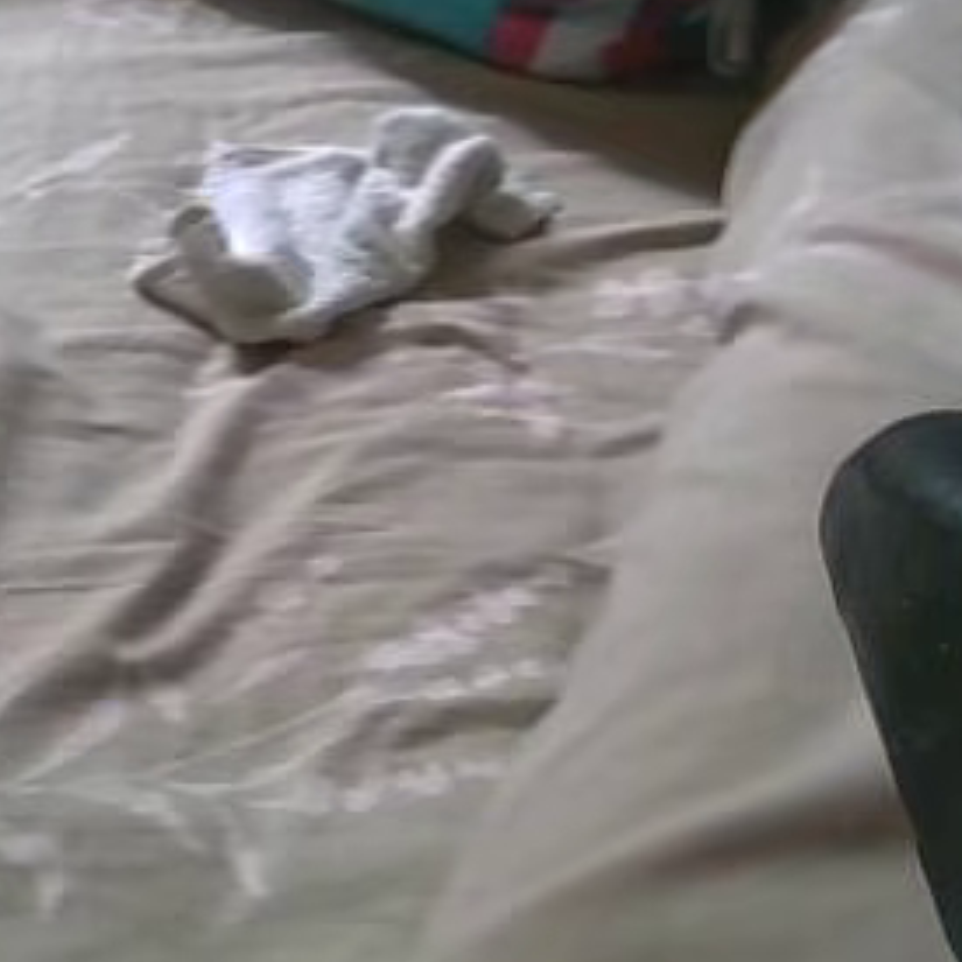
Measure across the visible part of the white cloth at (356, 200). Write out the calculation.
Physical size ~ 17.2 cm
Edge pixels: (153, 299), (487, 137)
Apparent size = sqrt((487 - 153)**2 + (299 - 137)**2) = 371 px
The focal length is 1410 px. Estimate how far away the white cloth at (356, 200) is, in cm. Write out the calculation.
Depth = focal length * physical size / apparent size = 1410 * 17.2 / 371 = 65.4 cm
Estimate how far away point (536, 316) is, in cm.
61.0
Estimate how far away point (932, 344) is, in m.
0.395
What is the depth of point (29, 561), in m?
0.500
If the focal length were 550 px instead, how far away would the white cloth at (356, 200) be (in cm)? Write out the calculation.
Depth = focal length * physical size / apparent size = 550 * 17.2 / 371 = 25.5 cm
